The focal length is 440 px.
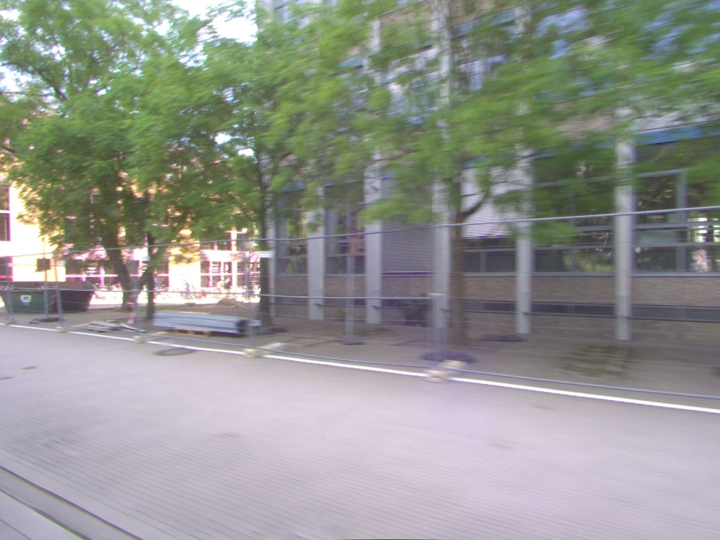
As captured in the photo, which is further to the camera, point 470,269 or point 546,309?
point 470,269

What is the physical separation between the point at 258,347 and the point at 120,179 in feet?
24.6

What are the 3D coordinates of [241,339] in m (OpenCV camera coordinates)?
(-2.57, 1.46, 9.85)

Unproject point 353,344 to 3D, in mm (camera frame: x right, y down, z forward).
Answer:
(-126, 1399, 8643)

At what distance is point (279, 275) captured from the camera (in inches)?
761

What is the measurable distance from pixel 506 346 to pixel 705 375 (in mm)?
3524

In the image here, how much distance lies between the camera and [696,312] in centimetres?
1087

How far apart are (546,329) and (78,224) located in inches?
525

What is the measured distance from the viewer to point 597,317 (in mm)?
12205

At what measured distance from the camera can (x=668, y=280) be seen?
11238 mm

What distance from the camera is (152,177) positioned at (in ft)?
30.9

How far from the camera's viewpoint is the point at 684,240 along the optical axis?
36.5 feet

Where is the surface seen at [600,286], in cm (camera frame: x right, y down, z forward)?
(685, 44, 1216)

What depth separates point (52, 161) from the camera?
38.5 feet

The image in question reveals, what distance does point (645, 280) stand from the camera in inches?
454

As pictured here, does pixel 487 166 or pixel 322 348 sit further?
pixel 322 348

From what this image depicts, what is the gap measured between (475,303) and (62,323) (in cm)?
1265

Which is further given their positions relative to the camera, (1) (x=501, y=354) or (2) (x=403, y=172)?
(1) (x=501, y=354)

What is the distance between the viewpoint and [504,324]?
1366 centimetres

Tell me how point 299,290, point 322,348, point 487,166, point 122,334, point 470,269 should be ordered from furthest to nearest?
point 299,290
point 470,269
point 122,334
point 322,348
point 487,166

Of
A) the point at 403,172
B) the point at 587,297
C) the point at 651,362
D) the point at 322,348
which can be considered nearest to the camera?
the point at 403,172

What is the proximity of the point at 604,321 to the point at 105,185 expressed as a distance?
14.8 metres

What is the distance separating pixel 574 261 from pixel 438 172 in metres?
9.03
